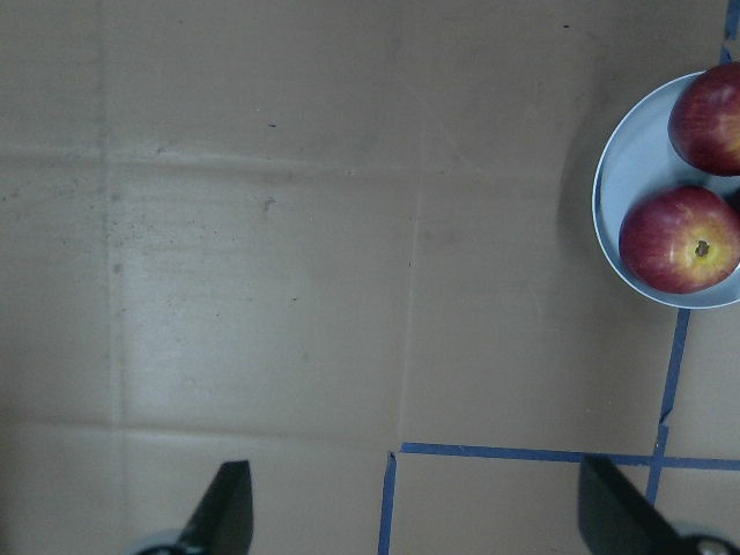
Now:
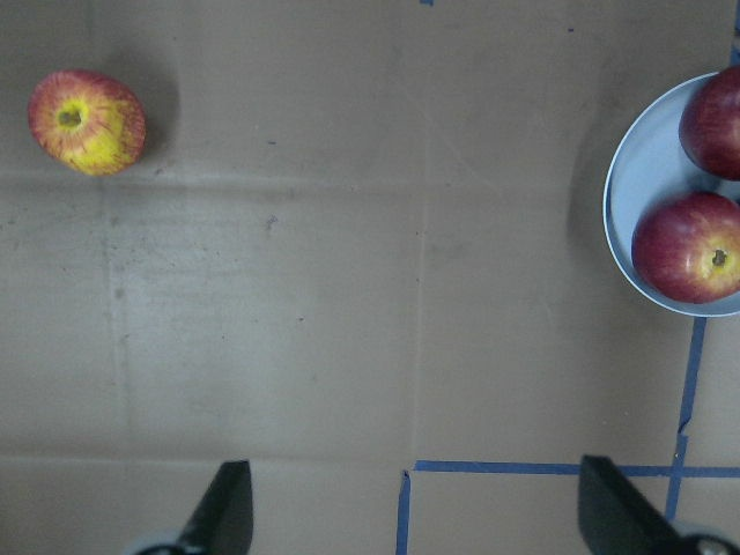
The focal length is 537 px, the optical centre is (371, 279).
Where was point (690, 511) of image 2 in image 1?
[670, 501]
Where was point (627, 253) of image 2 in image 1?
[614, 244]
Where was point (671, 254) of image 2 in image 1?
[656, 244]
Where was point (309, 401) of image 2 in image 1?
[300, 381]
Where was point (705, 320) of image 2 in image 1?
[689, 313]
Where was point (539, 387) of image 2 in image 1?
[525, 374]
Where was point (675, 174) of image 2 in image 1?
[663, 168]
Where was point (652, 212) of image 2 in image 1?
[640, 203]
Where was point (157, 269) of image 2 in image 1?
[156, 246]
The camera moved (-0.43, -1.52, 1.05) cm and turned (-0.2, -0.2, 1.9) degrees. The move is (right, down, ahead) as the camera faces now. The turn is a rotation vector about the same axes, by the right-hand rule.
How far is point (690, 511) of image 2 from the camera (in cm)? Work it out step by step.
Same point in image 1: (670, 501)
Lens distortion: small
With the camera's turn undone = (670, 501) rotated by (0.2, 0.2, -1.9) degrees = (679, 489)
Shift in y = 489 - 511 = -22 px
Pixels from centre = 489 - 279 = 210 px
Depth = (focal length * move down - pixels from centre * move ahead) / shift = (537 * (-1.52) - 210 * 1.05) / (-22) = (-816.24 - 220.5) / (-22) = -1036.74 / (-22) = 47.1 cm
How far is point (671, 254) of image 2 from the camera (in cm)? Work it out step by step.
Same point in image 1: (656, 244)
Lens distortion: small
With the camera's turn undone = (656, 244) rotated by (0.2, 0.2, -1.9) degrees = (657, 233)
Shift in y = 233 - 254 = -21 px
Pixels from centre = 233 - 279 = -46 px
Depth = (focal length * move down - pixels from centre * move ahead) / shift = (537 * (-1.52) - (-46) * 1.05) / (-21) = (-816.24 - (-48.3)) / (-21) = -767.94 / (-21) = 36.6 cm
